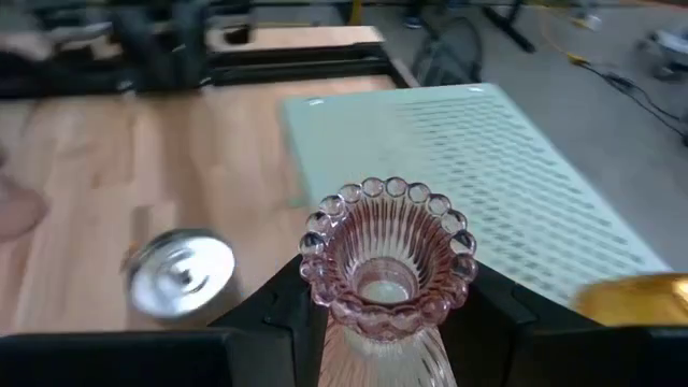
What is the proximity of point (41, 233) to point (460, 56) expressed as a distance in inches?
67.86

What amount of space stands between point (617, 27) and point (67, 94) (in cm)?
414.2

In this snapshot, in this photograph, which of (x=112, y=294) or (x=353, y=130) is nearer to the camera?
(x=353, y=130)

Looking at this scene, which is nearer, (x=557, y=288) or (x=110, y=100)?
(x=557, y=288)

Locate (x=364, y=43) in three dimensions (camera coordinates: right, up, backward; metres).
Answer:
(0.026, 0.287, -0.661)

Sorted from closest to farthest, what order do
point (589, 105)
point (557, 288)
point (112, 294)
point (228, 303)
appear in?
point (557, 288) → point (228, 303) → point (112, 294) → point (589, 105)

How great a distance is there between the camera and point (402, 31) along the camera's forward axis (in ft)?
8.37

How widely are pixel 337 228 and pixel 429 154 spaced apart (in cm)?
22.0

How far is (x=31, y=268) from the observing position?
0.33 metres

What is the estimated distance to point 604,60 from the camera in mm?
2696

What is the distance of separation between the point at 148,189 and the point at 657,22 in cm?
459.6

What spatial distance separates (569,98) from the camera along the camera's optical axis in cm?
226.4

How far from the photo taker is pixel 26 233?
1.149ft

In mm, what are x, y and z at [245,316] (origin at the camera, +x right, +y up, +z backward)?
(-19, -21, -61)

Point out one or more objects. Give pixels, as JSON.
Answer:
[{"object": "pink glass holder", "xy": [387, 270]}]

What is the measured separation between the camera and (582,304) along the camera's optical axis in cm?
21.0

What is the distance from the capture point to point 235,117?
19.92 inches

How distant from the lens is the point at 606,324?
0.631 ft
